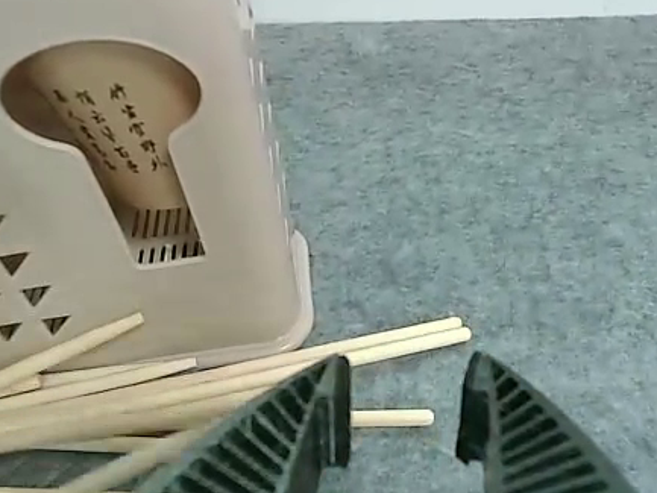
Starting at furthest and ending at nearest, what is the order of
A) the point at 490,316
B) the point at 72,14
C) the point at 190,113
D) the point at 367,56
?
the point at 367,56 → the point at 490,316 → the point at 190,113 → the point at 72,14

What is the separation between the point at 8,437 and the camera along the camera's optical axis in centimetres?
24.3

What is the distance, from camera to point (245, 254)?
0.228 meters

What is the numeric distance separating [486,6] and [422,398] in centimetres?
29.2

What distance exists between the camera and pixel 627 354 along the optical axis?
0.242 metres

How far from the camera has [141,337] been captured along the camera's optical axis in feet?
0.820

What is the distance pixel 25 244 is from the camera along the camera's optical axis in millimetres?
214

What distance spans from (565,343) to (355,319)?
0.081m

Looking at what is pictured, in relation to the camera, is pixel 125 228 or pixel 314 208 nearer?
pixel 125 228

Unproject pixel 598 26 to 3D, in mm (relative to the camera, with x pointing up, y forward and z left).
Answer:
(137, 414, -168)

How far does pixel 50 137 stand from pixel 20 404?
0.105 meters

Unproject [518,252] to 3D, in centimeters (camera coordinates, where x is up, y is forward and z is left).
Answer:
(-0.3, 28.5, -8.0)

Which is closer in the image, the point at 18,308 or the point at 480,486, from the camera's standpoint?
the point at 480,486

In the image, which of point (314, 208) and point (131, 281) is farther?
point (314, 208)

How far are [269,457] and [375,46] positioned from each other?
1.190 ft

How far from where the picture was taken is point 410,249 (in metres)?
0.294

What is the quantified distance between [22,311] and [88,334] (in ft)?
0.073

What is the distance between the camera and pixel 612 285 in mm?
265

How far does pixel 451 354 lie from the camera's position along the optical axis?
25.2cm

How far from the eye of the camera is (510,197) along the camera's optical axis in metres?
0.310

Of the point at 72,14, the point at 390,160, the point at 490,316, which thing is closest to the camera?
the point at 72,14

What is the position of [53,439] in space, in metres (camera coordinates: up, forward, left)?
(-0.065, 0.242, 0.092)

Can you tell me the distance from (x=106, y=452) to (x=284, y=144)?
18.0cm
